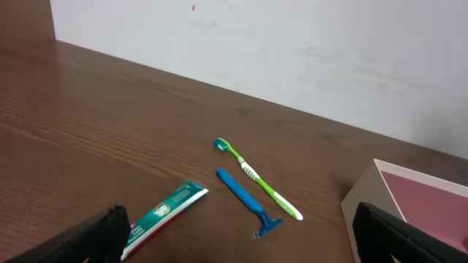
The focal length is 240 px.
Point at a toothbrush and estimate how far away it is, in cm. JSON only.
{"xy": [220, 142], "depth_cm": 40.1}
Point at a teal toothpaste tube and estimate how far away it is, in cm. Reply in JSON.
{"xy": [191, 192], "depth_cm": 29.6}
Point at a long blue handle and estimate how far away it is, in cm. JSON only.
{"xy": [251, 203], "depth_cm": 30.0}
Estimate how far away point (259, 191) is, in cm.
34.2
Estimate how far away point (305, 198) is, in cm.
35.4
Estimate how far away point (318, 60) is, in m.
0.547
